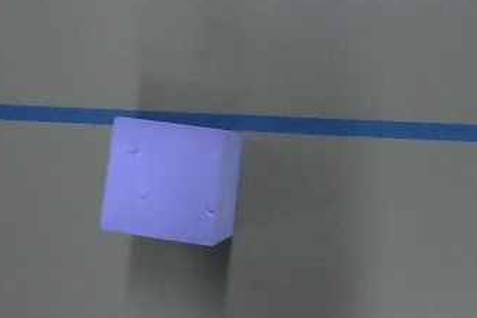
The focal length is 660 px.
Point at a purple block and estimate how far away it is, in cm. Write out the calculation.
Location: (169, 182)
Edge pixels: (164, 239), (180, 124)
Size in pixels = sqrt((180 - 164)^2 + (239 - 124)^2) = 116 px
True size: about 6.3 cm
Depth = focal length * true size / size in pixels = 660 * 6.3 / 116 = 35.8 cm
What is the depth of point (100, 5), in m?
0.447
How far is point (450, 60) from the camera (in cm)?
40.9
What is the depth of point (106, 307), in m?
0.422
